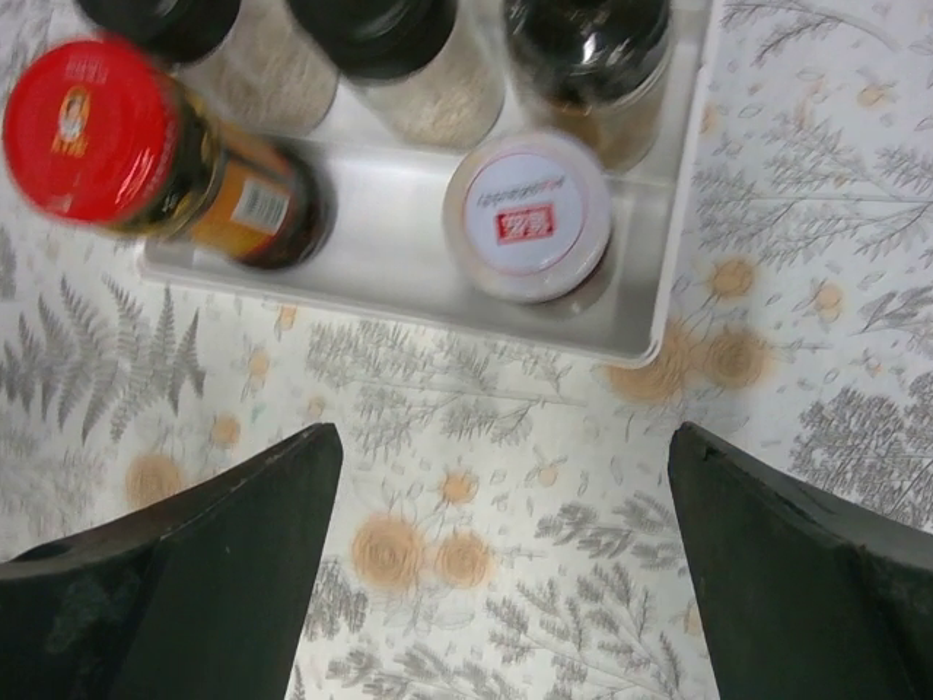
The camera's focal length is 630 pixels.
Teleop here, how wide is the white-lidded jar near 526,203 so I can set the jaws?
about 6.0 cm
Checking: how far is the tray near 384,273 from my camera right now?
about 33.7 cm
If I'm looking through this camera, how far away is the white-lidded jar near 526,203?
about 22.4 cm
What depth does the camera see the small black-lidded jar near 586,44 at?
about 20.7 cm
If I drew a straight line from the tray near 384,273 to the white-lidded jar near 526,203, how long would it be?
about 13.4 cm
